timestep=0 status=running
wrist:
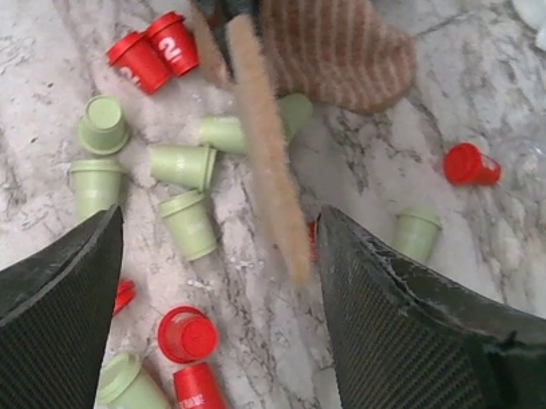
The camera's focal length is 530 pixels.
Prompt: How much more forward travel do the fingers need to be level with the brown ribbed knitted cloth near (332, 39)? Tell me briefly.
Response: Estimated 262 millimeters.

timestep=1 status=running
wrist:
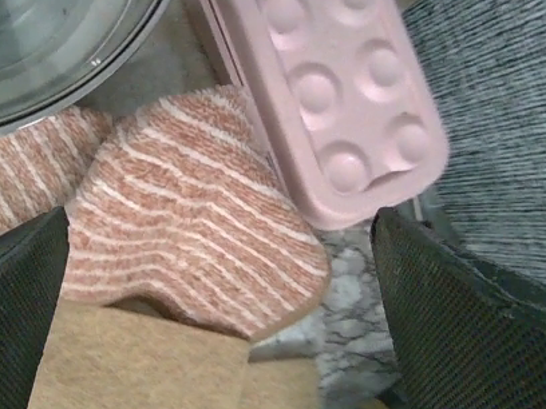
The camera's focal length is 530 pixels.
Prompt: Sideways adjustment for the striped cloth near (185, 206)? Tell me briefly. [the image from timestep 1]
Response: Roughly 15 millimeters left for the striped cloth near (185, 206).

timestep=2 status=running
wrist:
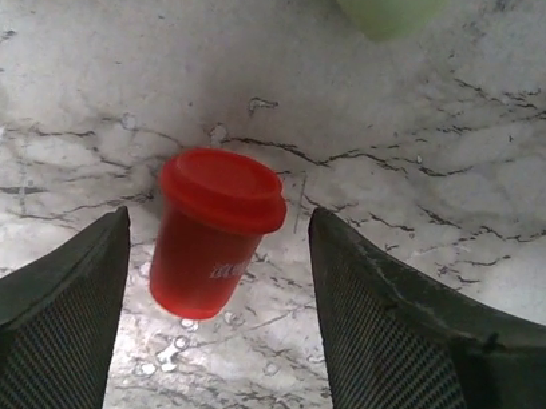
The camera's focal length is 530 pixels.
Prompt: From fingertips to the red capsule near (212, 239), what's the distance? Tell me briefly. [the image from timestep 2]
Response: Close to 13 millimeters.

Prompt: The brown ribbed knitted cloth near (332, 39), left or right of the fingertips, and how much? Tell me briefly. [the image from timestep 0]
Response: Roughly 89 millimeters right.

